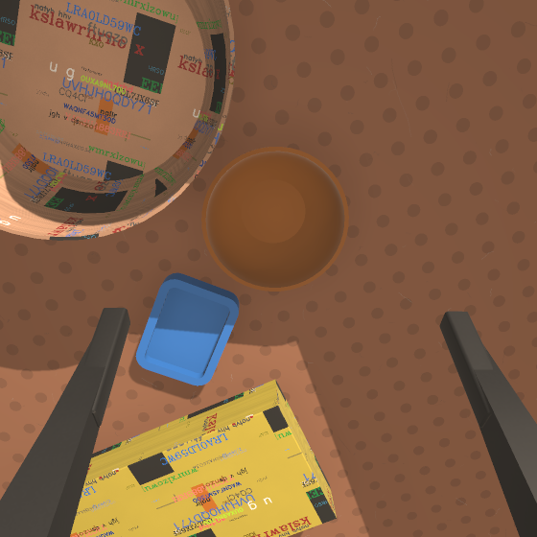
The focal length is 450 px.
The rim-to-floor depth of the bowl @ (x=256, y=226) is 36 millimetres.
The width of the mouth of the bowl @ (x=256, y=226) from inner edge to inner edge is 92 millimetres.
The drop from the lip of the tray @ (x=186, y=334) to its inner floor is 8 millimetres.
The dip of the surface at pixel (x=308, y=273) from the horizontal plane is 79°.
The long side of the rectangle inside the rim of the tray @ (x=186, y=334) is 68 millimetres.
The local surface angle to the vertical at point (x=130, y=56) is 90°.
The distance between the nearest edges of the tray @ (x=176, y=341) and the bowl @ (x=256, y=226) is 28 millimetres.
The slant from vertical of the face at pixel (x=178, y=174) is 18°.
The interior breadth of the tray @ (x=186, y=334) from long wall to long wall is 49 millimetres.
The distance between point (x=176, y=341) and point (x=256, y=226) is 113 millimetres.
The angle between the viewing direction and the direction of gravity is 18°.
